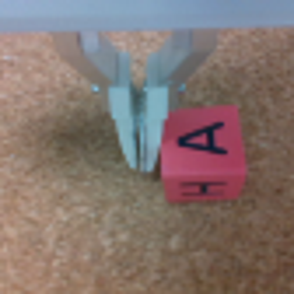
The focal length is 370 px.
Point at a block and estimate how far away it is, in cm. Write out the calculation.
Pixel: (201, 159)
Opposite edges: (162, 154), (243, 154)
Span in the image = 243 − 162 = 81 px
Physical span ≈ 3.3 cm
Distance = focal length × physical span ÷ span in the image = 370 × 3.3 ÷ 81 = 15.1 cm
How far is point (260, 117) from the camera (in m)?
0.20
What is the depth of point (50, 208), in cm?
19.3
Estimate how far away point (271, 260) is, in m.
0.17
